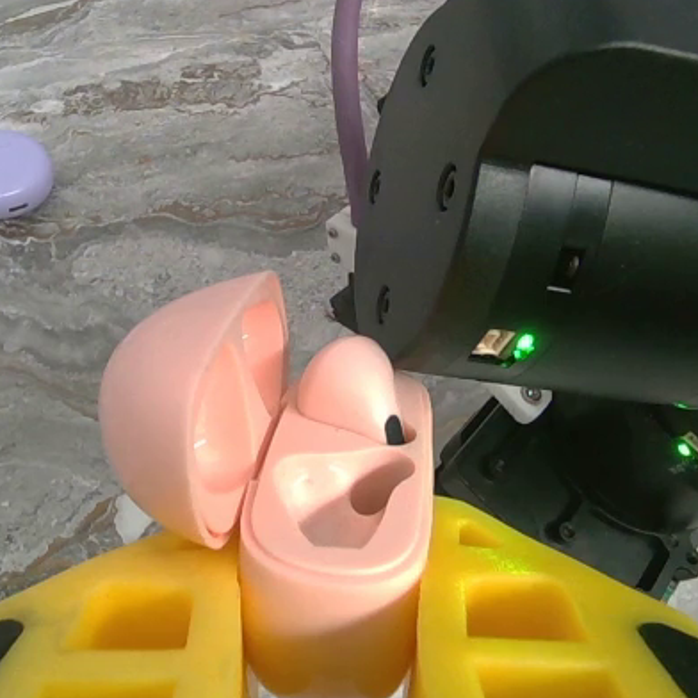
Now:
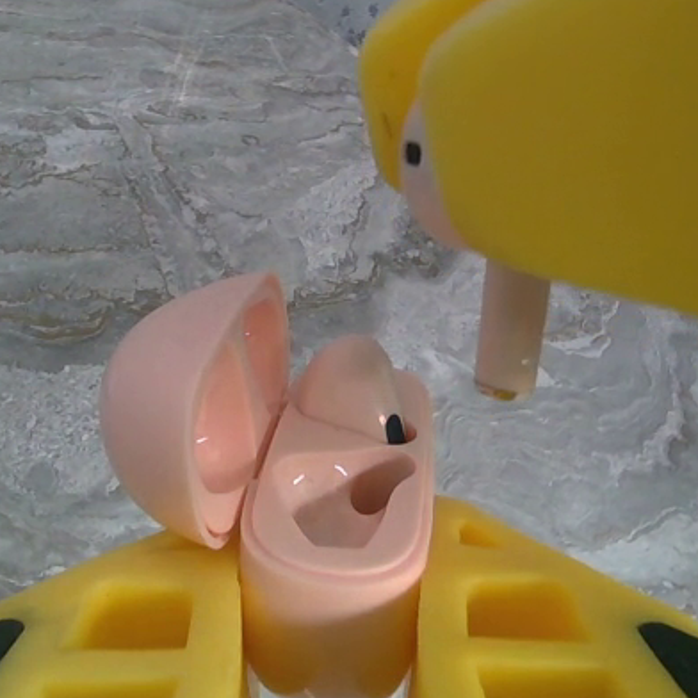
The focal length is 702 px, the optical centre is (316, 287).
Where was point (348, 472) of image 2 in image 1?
moved
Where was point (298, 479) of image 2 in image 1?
moved
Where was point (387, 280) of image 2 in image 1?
hidden
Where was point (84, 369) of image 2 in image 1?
[308, 253]
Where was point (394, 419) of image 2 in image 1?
on the gripper
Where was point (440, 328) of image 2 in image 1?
hidden
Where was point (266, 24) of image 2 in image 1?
out of view
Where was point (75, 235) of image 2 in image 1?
[291, 143]
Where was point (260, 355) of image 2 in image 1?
moved
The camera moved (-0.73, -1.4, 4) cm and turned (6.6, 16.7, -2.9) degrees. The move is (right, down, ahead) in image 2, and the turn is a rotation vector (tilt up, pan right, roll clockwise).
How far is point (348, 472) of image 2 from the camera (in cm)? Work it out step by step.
Same point in image 1: it moved, so can't triangulate
Depth ≈ 8.1 cm
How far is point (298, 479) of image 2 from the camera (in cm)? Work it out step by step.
Same point in image 1: it moved, so can't triangulate
Depth ≈ 7.9 cm
